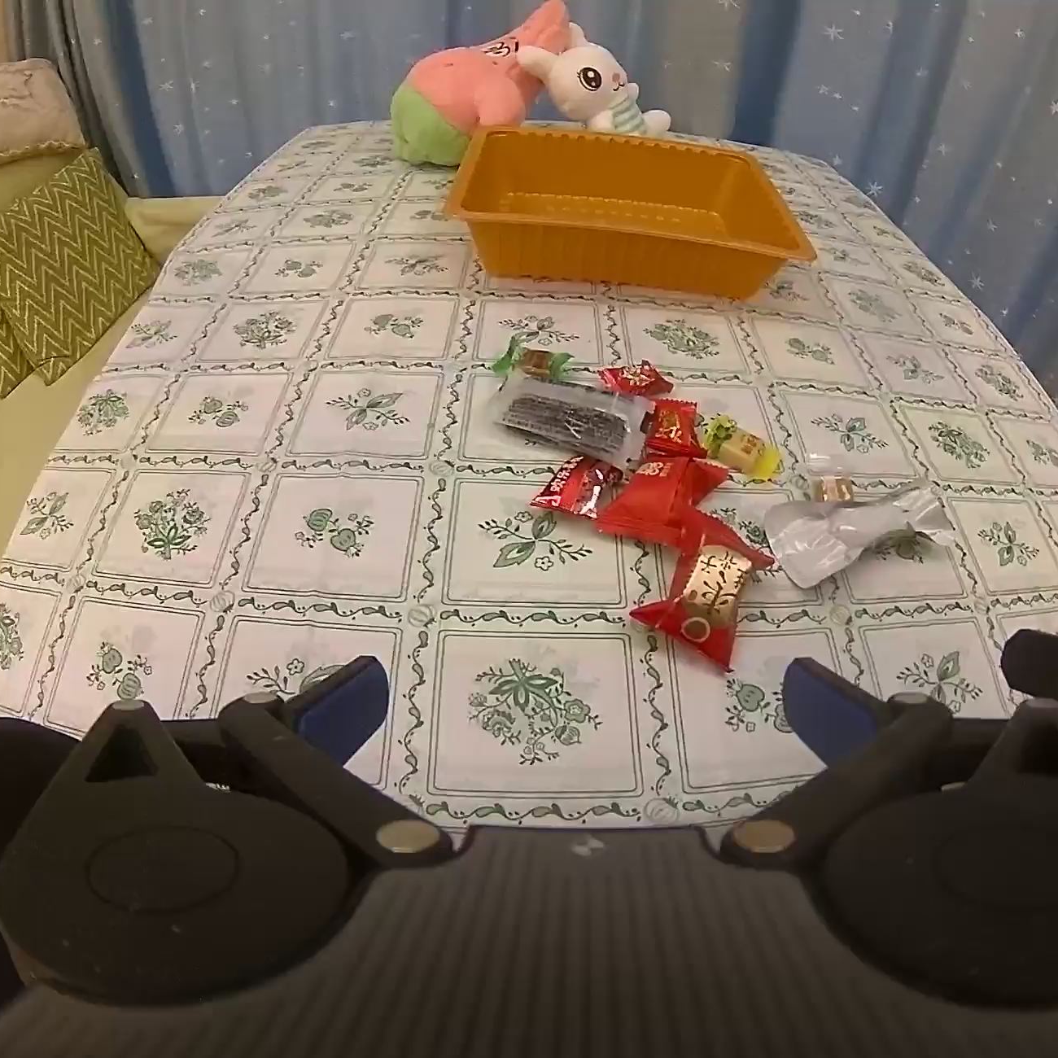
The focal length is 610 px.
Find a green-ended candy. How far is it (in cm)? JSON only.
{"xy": [535, 363], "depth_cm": 36.2}
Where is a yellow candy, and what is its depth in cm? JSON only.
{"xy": [742, 446], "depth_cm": 33.9}
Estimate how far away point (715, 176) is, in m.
0.523
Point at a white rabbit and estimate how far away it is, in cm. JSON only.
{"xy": [596, 82], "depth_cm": 54.0}
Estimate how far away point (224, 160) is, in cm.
97.5
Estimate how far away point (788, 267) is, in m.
0.508
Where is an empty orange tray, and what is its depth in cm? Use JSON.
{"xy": [514, 237], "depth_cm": 40.1}
